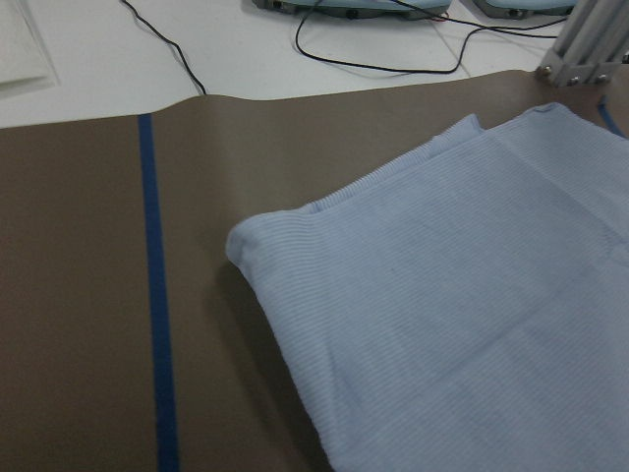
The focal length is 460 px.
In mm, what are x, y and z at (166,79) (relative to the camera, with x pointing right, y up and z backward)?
(-179, 193, -552)

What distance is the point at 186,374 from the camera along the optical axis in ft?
0.812

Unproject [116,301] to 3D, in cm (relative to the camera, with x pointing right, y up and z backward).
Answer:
(-11.7, -3.7, -26.8)

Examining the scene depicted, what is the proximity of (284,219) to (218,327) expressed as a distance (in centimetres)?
7.4

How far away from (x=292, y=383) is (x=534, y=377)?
0.461ft

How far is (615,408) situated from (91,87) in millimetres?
577

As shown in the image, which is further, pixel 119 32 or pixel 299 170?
pixel 119 32

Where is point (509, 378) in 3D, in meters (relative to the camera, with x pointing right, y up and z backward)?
(0.112, -0.080, -0.263)

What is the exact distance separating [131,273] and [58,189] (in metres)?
0.089

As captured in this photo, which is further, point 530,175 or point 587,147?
point 587,147

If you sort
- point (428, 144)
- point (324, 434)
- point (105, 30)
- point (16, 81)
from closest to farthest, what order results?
point (324, 434) < point (428, 144) < point (16, 81) < point (105, 30)

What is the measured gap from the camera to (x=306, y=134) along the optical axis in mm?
365

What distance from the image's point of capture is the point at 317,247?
0.975ft

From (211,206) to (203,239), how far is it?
2.7 cm

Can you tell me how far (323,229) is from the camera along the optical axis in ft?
1.016

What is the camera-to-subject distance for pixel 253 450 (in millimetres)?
229

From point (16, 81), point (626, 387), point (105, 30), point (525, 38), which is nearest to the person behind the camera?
point (626, 387)

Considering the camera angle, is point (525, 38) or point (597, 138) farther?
point (525, 38)

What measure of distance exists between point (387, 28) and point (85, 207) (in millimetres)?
522

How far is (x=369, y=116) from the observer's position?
0.385m

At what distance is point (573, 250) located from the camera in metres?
0.322

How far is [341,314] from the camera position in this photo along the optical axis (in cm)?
27.5

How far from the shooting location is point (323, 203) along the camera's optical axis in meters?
0.326
